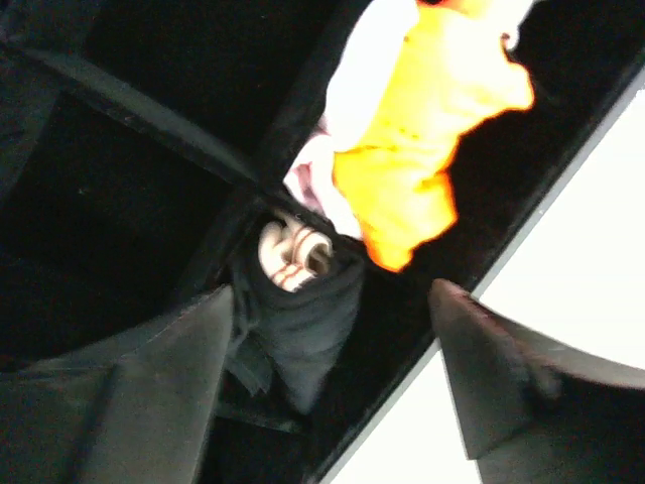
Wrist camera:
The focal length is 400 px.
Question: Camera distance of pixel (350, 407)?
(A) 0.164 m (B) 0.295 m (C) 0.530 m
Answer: A

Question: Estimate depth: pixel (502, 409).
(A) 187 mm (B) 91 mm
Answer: B

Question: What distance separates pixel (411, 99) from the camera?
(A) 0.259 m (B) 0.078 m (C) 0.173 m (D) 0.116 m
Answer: D

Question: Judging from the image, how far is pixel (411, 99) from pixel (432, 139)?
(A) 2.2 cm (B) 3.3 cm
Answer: A

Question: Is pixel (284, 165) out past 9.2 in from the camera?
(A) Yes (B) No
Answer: B

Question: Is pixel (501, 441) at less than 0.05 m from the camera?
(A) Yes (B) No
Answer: B

